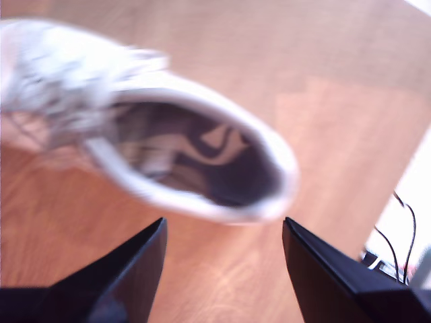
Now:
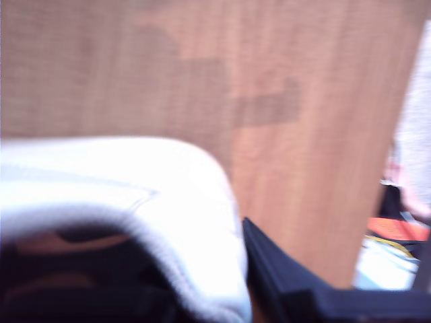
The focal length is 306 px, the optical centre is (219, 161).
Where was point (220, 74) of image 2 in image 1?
[298, 116]
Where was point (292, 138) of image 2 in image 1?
[329, 167]
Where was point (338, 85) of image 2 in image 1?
[366, 144]
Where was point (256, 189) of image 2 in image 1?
[298, 190]
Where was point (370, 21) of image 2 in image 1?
[395, 114]
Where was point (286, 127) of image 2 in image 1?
[327, 158]
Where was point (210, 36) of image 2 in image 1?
[299, 95]
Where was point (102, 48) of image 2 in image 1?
[242, 84]
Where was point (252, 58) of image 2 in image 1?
[319, 113]
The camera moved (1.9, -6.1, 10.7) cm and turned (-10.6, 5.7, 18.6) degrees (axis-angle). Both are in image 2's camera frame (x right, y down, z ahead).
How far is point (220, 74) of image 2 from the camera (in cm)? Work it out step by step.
Match in image 1: (298, 116)
Lens distortion: small
Corrected for the turn = (298, 116) rotated by (10.6, -5.7, -18.6) degrees = (242, 39)
Parallax in y = 39 − 74 = -35 px
Pixels from centre = 39 − 161 = -122 px
Depth = (focal length × move down − pixels from centre × move ahead) / parallax = (306 × (-6.1) − (-122) × 10.7) / (-35) = (-1866.6 − (-1305.4)) / (-35) = -561.2 / (-35) = 16.0 cm
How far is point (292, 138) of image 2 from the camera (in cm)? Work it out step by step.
Match in image 1: (329, 167)
Lens distortion: small
Corrected for the turn = (329, 167) rotated by (10.6, -5.7, -18.6) degrees = (285, 81)
Parallax in y = 81 − 138 = -57 px
Pixels from centre = 81 − 161 = -80 px
Depth = (focal length × move down − pixels from centre × move ahead) / parallax = (306 × (-6.1) − (-80) × 10.7) / (-57) = (-1866.6 − (-856)) / (-57) = -1010.6 / (-57) = 17.7 cm
